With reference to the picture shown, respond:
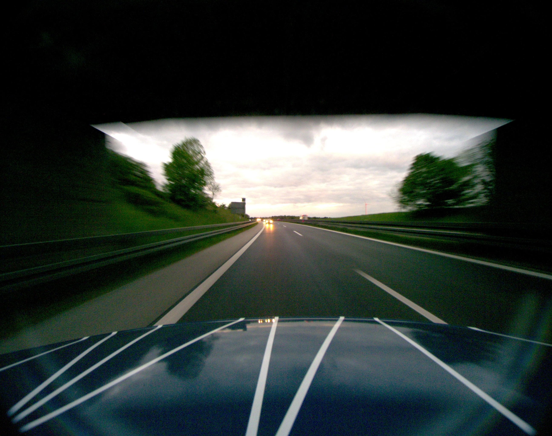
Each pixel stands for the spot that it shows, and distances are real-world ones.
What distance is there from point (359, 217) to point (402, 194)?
2018 centimetres

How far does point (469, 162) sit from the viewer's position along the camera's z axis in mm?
24794

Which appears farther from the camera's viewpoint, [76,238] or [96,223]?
[96,223]

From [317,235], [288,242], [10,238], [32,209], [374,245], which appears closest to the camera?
[10,238]

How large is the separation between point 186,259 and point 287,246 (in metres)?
5.20

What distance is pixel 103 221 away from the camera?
787 cm

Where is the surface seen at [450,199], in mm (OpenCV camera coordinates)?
(26986, -3172, 30074)

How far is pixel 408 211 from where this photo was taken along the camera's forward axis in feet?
132

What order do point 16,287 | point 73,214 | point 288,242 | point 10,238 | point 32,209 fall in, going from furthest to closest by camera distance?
point 288,242 > point 73,214 > point 32,209 > point 10,238 > point 16,287

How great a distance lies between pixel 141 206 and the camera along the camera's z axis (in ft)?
51.3

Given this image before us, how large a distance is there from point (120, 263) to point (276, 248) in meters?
6.71

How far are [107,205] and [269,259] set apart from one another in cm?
710

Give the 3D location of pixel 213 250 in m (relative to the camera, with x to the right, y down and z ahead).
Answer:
(-3.45, 1.65, 10.52)

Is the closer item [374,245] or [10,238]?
[10,238]

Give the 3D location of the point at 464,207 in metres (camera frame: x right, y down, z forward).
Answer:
(28.83, -2.03, 29.79)

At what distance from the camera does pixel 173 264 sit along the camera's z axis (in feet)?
24.1

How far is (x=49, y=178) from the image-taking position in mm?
6008

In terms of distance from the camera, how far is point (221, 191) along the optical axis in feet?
189

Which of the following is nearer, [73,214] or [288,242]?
[73,214]

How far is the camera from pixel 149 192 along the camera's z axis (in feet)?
63.9

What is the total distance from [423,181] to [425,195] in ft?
7.52

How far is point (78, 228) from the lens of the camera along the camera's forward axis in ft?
22.6

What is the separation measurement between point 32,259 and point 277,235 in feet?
51.0
